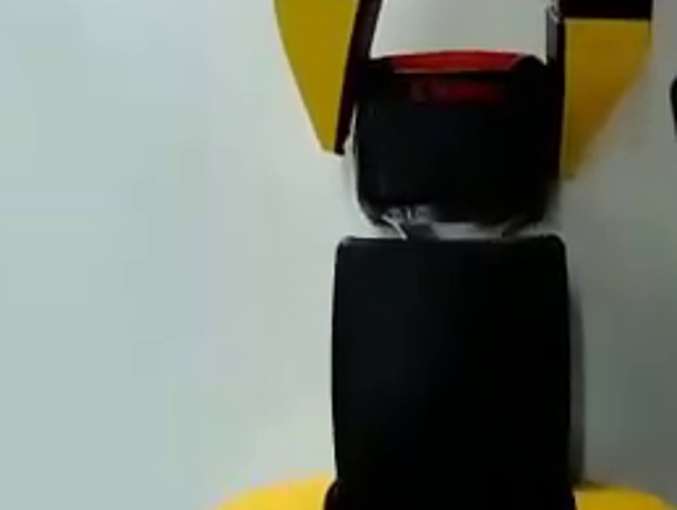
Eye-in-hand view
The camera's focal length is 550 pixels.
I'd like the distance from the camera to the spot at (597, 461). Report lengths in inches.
approx. 4.6 in

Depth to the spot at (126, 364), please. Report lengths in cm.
approx. 15.4 cm

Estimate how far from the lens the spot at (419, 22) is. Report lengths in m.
approx. 0.171 m

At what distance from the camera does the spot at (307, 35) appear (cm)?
approx. 12.8 cm

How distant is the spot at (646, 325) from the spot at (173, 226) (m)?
approx. 0.138 m

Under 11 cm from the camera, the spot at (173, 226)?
no

